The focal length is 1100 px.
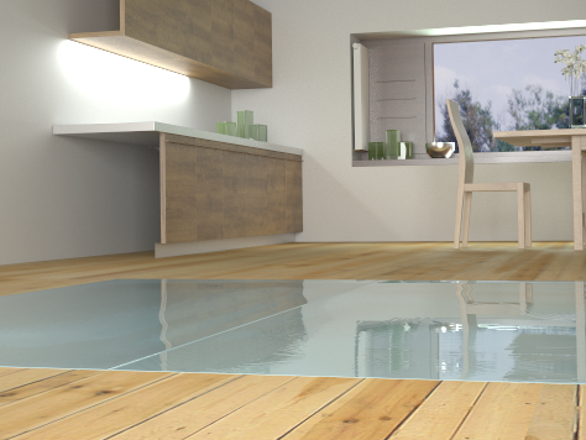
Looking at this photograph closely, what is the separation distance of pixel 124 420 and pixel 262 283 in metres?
2.68

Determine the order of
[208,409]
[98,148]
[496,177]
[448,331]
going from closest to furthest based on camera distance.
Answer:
[208,409] → [448,331] → [98,148] → [496,177]

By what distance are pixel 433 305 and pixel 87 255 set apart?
4.18 meters

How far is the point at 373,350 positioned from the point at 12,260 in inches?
168

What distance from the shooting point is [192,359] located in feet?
6.76

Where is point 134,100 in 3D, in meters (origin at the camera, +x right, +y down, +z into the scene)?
(-1.11, -0.84, 7.63)

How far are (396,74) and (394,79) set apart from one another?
0.05 metres

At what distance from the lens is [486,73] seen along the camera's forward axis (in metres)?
9.47

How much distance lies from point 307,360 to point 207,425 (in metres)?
0.62

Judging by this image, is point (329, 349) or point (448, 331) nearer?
point (329, 349)

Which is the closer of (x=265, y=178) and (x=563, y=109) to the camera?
(x=265, y=178)

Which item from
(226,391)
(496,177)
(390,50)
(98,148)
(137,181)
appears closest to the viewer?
(226,391)

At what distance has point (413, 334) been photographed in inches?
95.1

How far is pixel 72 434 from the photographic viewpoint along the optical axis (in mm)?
1381

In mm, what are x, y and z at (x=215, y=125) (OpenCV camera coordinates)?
(-654, -802, 9247)

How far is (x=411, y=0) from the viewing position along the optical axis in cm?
921

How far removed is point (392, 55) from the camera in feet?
31.6

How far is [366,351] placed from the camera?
2.13 meters

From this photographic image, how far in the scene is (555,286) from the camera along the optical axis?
12.5 feet

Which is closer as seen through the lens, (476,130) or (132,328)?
(132,328)

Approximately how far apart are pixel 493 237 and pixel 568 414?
7684mm

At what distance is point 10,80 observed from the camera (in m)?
6.03

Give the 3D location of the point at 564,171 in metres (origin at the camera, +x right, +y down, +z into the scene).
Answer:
(2.20, -0.40, 8.89)
